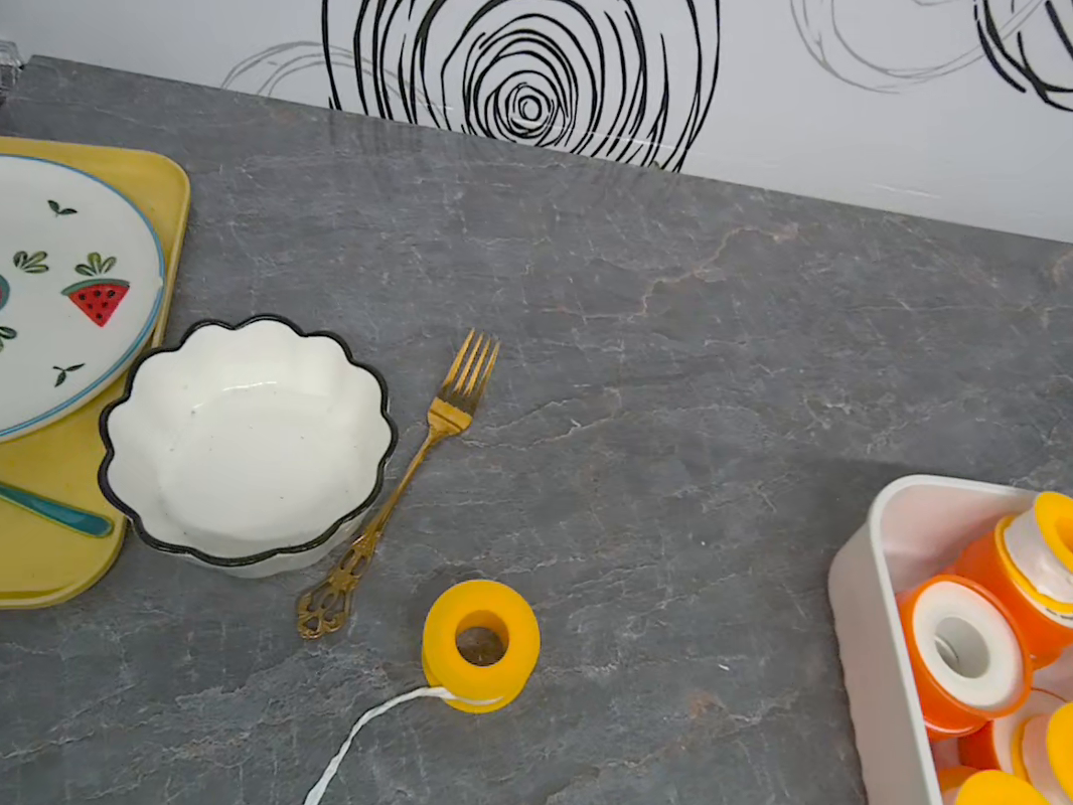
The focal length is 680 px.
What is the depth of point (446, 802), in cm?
31.8
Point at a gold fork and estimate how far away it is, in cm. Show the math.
Pixel: (408, 477)
Edge pixels: (305, 638), (495, 340)
Apparent size = √((495 - 305)² + (638 - 340)²) = 353 px
Actual size ≈ 21.8 cm
Distance = focal length × actual size / apparent size = 680 × 21.8 / 353 = 42.0 cm
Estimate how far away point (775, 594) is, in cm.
40.6
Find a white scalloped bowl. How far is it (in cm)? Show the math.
Pixel: (247, 445)
Edge pixels: (208, 566), (284, 319)
Apparent size = √((284 - 208)² + (566 - 319)²) = 258 px
Actual size ≈ 13.3 cm
Distance = focal length × actual size / apparent size = 680 × 13.3 / 258 = 35.1 cm
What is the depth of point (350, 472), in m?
0.374
